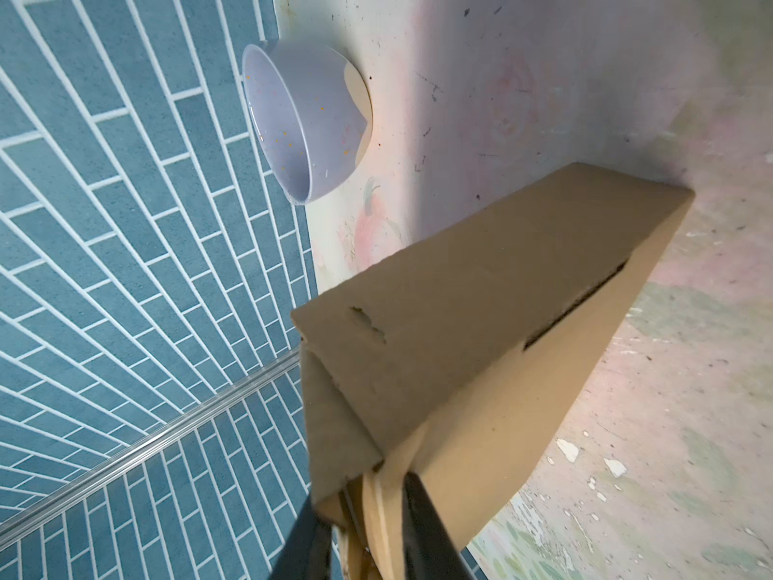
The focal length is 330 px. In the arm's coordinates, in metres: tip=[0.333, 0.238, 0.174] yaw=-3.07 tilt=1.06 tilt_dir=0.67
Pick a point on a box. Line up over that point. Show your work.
Box: at (494, 312)
Spot straight below the gripper: (656, 252)
Error right in the picture ~ -0.011 m
Error up in the picture ~ 0.026 m, ignoring height (the point only appears below the landing spot because of the viewpoint)
Picture right, in the arm's axes = (cos(yaw), sin(yaw)) = (cos(-3.07), sin(-3.07)) = (-0.997, -0.072)
Picture up, in the arm's axes = (-sin(yaw), cos(yaw)) = (0.072, -0.997)
Move = error right * picture right + error up * picture up = -0.011 * (-0.997, -0.072) + 0.026 * (0.072, -0.997) = (0.013, -0.025) m
Goal = tip + move = (0.333, 0.238) + (0.013, -0.025) = (0.346, 0.213) m
Distance to move = sqrt(0.013**2 + (-0.025)**2) = 0.028 m
Lined up already (within 0.02 m)? 0.028 >= 0.02, so no
